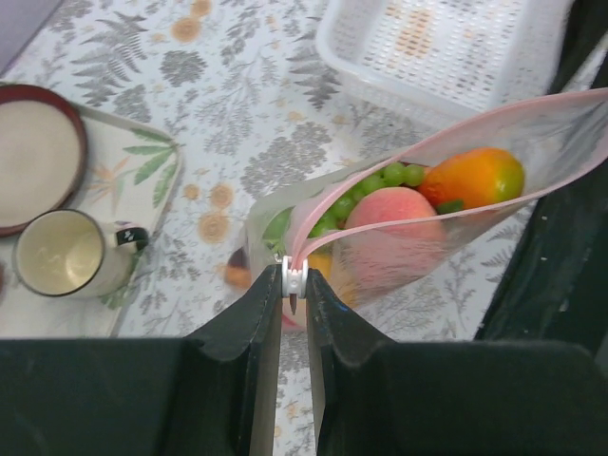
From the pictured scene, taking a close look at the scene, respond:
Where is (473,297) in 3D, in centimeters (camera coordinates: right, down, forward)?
(21.0, 7.9, 44.0)

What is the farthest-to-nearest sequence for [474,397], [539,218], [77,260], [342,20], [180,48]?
[180,48] → [539,218] → [342,20] → [77,260] → [474,397]

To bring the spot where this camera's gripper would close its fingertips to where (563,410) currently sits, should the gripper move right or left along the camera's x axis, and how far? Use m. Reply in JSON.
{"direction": "right", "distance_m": 0.023}

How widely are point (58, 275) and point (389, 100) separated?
1.321 feet

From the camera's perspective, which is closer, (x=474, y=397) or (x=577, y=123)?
(x=474, y=397)

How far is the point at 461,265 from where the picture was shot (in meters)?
0.448

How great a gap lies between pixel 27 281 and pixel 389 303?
1.254 feet

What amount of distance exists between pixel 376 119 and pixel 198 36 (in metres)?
0.274

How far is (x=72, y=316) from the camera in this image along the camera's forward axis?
1.434 ft

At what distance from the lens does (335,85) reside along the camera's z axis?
1.630 ft

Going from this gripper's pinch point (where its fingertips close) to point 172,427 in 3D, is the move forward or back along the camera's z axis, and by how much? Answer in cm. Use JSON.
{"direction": "back", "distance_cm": 11.7}

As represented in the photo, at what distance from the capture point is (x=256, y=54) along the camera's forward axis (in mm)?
508

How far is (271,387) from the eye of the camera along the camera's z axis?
101 mm

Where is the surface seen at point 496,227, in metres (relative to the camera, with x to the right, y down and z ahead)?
(0.246, -0.005, 0.456)

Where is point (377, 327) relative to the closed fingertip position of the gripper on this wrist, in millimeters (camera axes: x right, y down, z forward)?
(96, 94, 287)

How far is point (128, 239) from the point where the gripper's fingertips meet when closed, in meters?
0.289

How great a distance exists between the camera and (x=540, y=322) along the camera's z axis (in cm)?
43.4

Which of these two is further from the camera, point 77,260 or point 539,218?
point 539,218

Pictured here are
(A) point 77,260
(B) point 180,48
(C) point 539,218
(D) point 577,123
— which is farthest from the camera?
(B) point 180,48

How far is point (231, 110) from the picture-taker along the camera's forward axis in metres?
0.492

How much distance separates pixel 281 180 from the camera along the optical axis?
473 millimetres

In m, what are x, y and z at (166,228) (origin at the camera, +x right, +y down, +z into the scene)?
(-0.161, -0.004, 0.463)

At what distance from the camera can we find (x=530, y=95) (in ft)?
1.605

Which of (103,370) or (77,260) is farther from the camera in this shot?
(77,260)

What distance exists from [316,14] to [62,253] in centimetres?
44.6

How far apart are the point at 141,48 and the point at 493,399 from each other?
599mm
